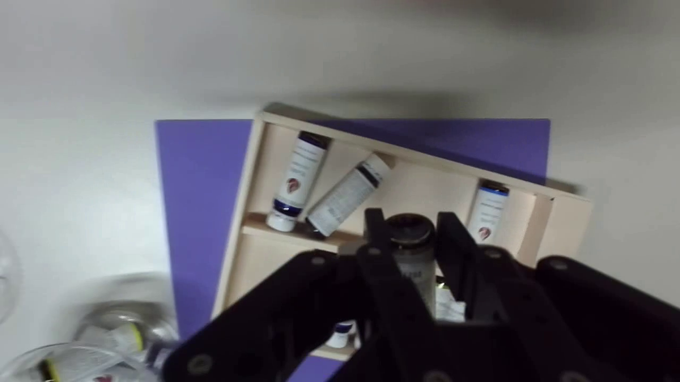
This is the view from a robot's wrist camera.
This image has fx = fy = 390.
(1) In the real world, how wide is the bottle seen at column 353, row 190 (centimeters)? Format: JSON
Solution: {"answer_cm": 2.5}
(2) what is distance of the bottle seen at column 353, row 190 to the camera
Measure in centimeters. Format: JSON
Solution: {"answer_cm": 30.3}
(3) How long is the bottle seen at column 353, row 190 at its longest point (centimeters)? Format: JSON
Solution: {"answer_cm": 9.2}
